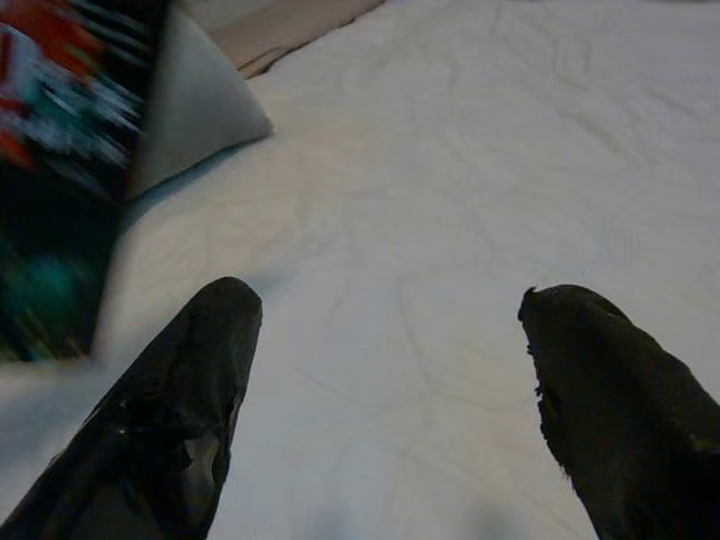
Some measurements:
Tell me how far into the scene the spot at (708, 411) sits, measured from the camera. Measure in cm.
Estimated at 6.0 cm.
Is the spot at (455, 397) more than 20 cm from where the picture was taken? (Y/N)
Y
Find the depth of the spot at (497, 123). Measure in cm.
It's 55.7 cm away.
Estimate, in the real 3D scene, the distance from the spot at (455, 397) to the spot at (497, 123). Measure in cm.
I'd say 39.1 cm.
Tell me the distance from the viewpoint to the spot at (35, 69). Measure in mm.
I'd say 189 mm.
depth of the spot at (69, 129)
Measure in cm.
Looks like 20.1 cm.
